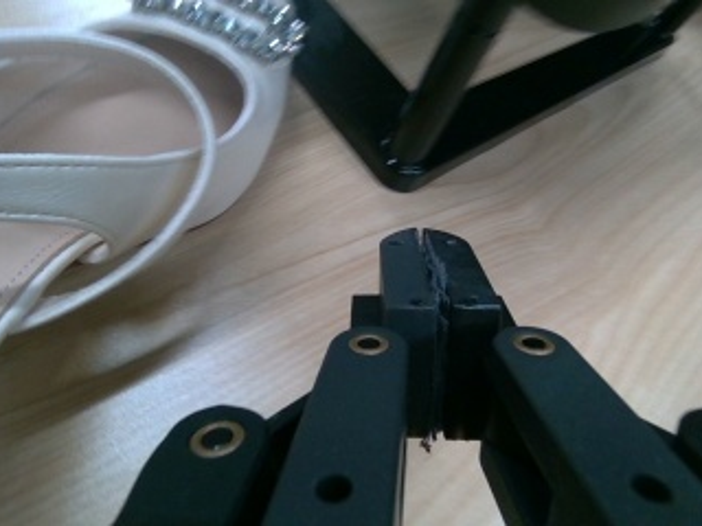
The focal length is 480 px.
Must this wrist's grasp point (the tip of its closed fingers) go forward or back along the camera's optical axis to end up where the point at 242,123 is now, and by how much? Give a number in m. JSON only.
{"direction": "forward", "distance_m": 0.038}

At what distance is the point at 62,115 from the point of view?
17.3 centimetres

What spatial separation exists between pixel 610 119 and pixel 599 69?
3.1 centimetres

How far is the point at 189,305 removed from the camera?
0.159m

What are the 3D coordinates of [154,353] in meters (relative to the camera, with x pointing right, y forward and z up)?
(-0.060, 0.149, -0.028)

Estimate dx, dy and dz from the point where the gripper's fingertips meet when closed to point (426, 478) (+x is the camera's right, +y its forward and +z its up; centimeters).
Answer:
(1.0, 4.2, -6.8)

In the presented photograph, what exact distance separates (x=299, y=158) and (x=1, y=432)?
13.2cm

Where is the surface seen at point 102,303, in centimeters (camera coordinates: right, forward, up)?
(-7.7, 15.2, -1.3)

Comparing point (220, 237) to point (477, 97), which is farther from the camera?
point (477, 97)

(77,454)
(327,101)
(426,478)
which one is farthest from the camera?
(327,101)

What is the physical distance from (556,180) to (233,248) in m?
0.161

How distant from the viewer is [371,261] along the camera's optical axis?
185 mm

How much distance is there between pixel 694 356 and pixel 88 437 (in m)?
0.238

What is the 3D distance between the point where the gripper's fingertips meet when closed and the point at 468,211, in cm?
10.7

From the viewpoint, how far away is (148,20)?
0.171 m

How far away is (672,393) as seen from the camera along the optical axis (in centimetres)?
19.4

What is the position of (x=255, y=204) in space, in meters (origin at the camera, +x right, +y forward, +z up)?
(-0.036, 0.182, 0.022)

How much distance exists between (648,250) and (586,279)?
1.86 inches

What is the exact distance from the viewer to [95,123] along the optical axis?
0.578 feet

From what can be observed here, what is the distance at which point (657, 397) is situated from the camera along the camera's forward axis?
191 mm

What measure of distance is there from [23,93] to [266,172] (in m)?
0.085

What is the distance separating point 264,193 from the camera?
185mm

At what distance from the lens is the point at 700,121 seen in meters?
0.295

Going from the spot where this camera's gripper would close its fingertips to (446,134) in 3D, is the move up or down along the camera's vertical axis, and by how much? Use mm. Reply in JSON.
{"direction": "up", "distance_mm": 59}

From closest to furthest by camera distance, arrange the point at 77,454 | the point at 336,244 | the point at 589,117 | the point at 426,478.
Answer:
the point at 77,454
the point at 426,478
the point at 336,244
the point at 589,117

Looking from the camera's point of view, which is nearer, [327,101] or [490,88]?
[327,101]

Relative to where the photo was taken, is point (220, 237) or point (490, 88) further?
point (490, 88)
